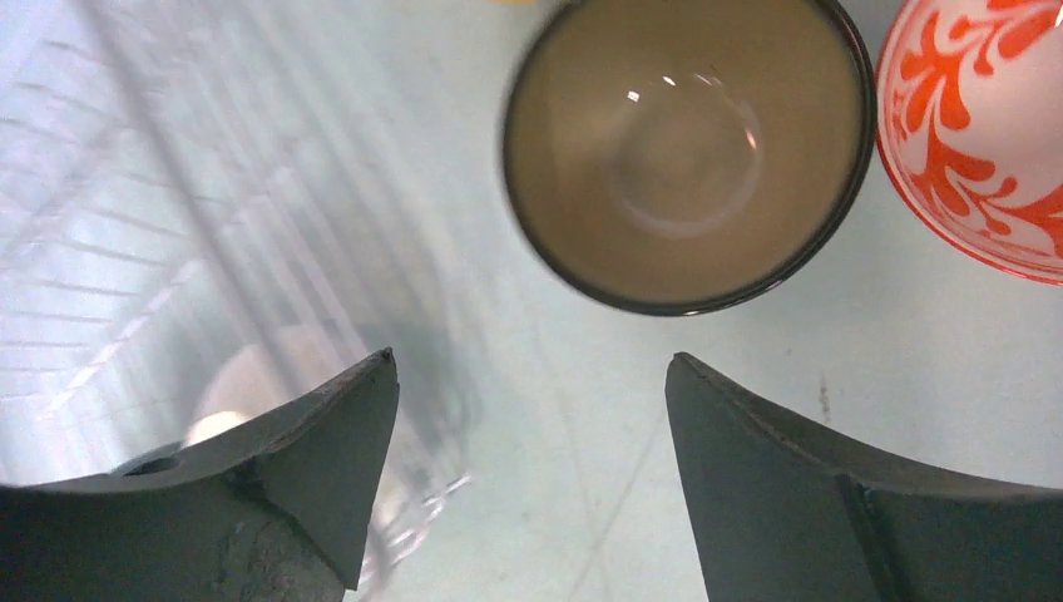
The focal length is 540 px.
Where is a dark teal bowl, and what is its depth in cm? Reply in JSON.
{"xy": [687, 151], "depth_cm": 22.6}
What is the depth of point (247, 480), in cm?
7.1
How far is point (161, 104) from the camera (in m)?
0.36
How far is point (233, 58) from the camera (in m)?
0.34
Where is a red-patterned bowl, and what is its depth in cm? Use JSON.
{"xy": [978, 138], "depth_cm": 19.3}
